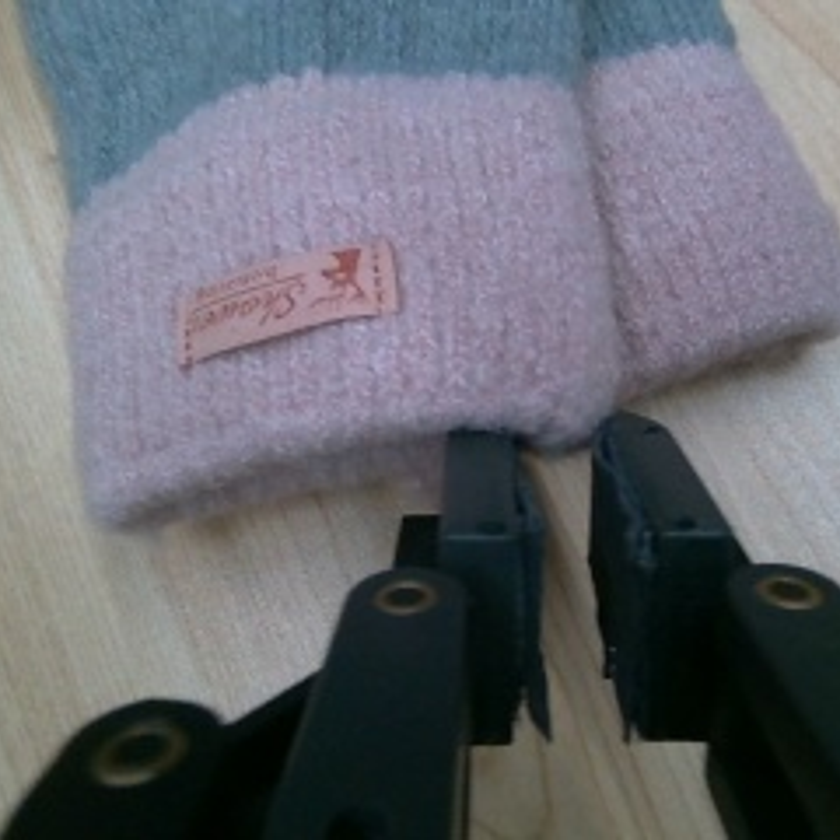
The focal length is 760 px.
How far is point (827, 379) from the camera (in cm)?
12.7
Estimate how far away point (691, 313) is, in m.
0.119
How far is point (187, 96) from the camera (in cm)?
11.0
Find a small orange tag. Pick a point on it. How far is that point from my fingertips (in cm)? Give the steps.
Where the fingertips would meet: at (548, 464), depth ≈ 11.2 cm
Small orange tag: at (292, 306), depth ≈ 9.1 cm
Ahead = object depth - fingertip depth = 9.1 - 11.2 = -2.1 cm
Right of the fingertips ≈ -3.2 cm
Down from the fingertips ≈ -2.0 cm
Straight-line distance = √(ahead² + right² + down²) = √((-2.1)² + (-3.2)² + (-2.0)²) = 4.3 cm
